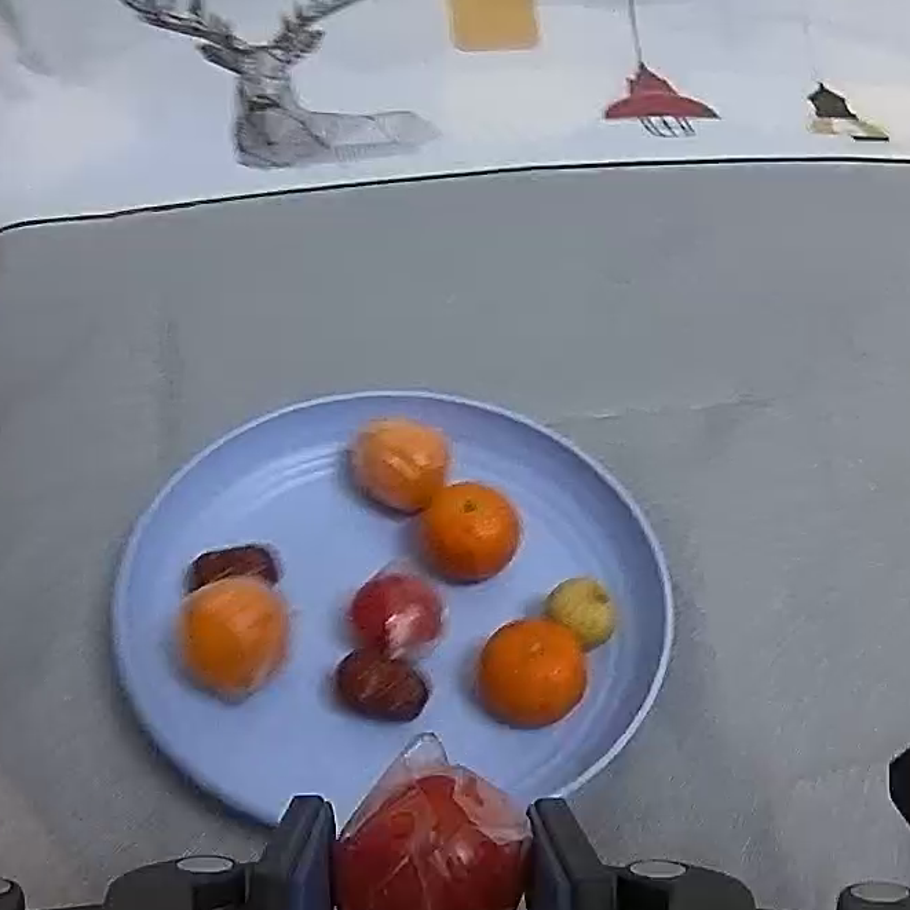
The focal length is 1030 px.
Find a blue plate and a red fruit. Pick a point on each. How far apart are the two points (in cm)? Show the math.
Blue plate: pixel (176, 549), depth ~ 37.5 cm
Red fruit: pixel (427, 869), depth ~ 13.0 cm
Gap across the image ~ 10.7 cm
Depth gap = 37.5 - 13.0 = 24.5 cm
Straight-line distance = sqrt(gap across the image**2 + depth gap**2) = sqrt(10.7**2 + 24.5**2) = 26.7 cm
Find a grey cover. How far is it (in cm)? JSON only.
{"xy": [877, 426], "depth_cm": 44.6}
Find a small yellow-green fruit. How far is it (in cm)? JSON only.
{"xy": [581, 611], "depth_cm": 35.4}
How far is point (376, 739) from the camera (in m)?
0.341
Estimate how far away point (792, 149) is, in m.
0.592
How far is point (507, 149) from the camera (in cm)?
57.7
